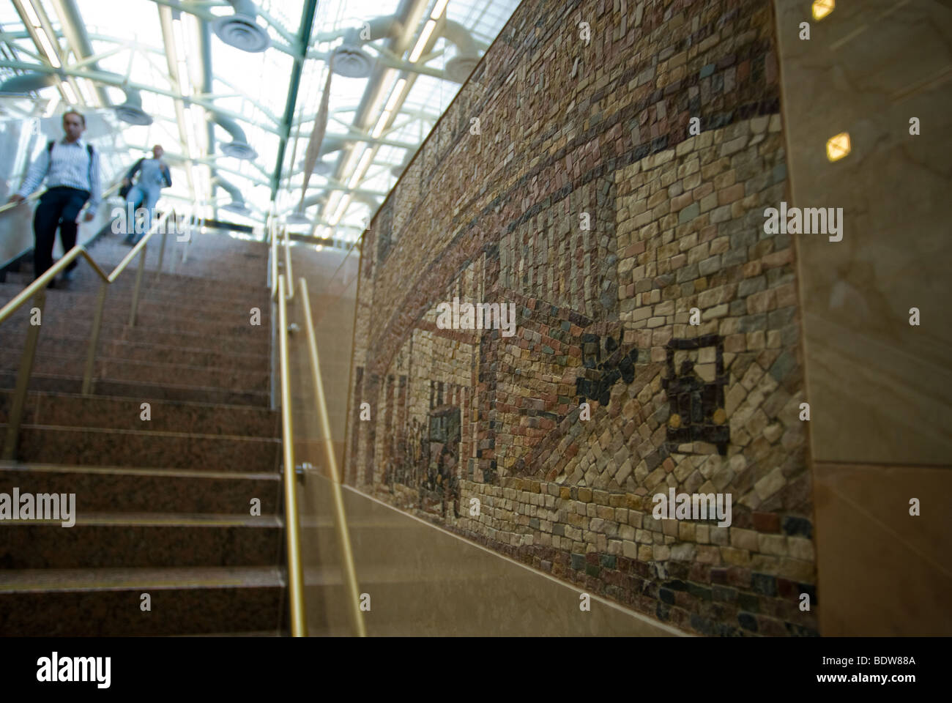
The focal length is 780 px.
What is the depth value of the spot at (803, 537)? 7.7 feet
depth check: the spot at (584, 523) beyond the spot at (135, 597)? nope
Is distance camera to the brass handrail seen at (291, 485) smaller than 10 feet? nope
I want to know how far the spot at (135, 597) is from the brass handrail seen at (291, 485). 3.5 feet
Estimate, in the real 3D scene, the distance from the spot at (831, 405) to the spot at (803, 537). 1.3 feet
